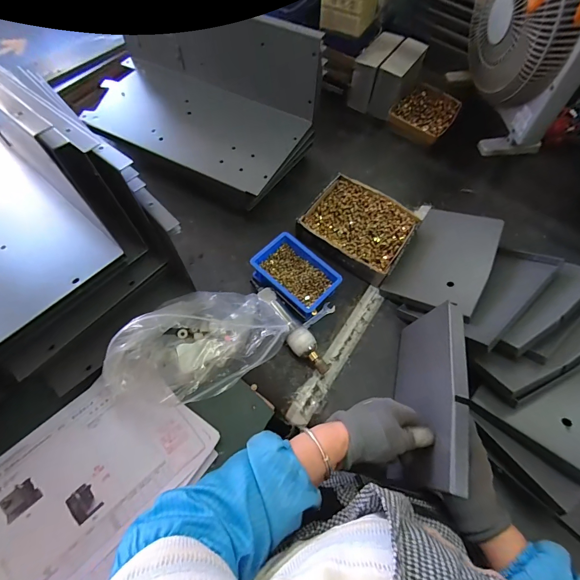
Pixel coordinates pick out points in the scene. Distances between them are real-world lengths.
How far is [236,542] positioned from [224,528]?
16mm

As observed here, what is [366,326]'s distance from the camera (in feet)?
2.03

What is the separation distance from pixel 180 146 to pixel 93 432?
567 millimetres

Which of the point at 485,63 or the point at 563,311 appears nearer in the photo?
the point at 563,311

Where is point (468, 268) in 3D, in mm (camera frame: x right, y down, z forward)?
(333, -40, 614)

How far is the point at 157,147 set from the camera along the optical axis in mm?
702

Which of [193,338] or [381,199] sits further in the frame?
[381,199]

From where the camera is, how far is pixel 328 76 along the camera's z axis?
92.0 cm

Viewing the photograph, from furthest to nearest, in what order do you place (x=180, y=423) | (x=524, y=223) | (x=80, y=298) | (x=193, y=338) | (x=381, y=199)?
(x=524, y=223) → (x=381, y=199) → (x=193, y=338) → (x=180, y=423) → (x=80, y=298)

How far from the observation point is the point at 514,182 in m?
1.04

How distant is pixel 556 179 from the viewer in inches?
38.29

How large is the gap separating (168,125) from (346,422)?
2.352ft

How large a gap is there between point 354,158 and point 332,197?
0.21 meters

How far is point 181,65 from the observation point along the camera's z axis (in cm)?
80.7

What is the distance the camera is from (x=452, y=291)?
59.1cm

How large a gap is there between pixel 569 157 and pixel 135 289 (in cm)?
121.5

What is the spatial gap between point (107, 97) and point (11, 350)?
66.0cm

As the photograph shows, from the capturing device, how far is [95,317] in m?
0.47

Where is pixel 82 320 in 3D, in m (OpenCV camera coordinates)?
(-0.290, 0.042, 0.461)

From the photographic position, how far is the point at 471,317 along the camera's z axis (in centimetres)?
55.4

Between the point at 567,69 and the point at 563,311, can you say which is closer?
the point at 563,311

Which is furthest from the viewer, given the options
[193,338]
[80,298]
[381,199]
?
[381,199]

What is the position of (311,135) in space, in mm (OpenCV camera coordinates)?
(51, -365, 780)
